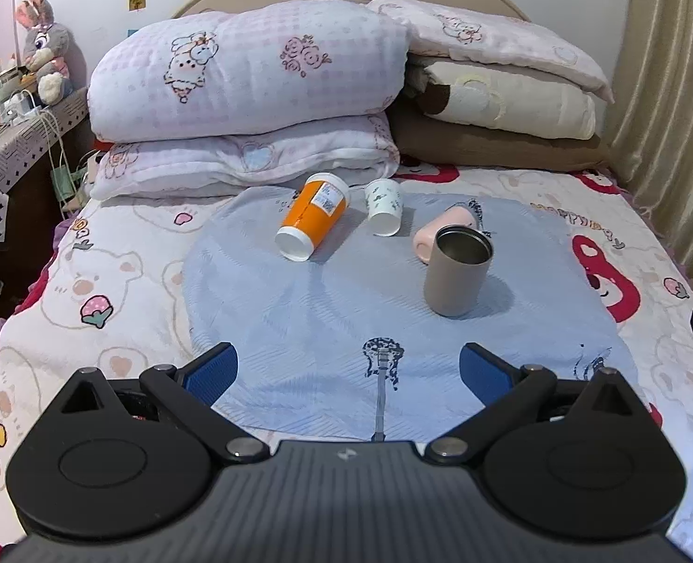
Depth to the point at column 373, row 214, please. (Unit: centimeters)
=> 55.0 cm
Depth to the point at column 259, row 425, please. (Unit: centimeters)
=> 35.8 cm
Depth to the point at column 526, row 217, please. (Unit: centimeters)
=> 63.3 cm
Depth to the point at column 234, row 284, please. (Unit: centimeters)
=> 49.9 cm
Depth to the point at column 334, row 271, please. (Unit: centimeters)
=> 52.3 cm
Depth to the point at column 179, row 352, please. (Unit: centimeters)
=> 43.2 cm
